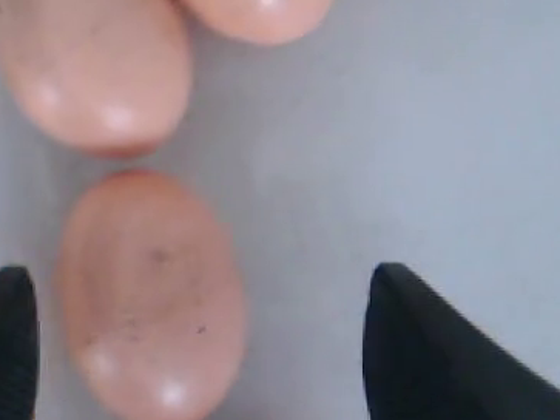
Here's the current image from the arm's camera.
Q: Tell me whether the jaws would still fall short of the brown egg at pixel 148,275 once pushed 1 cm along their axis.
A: yes
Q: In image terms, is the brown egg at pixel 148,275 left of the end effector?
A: yes
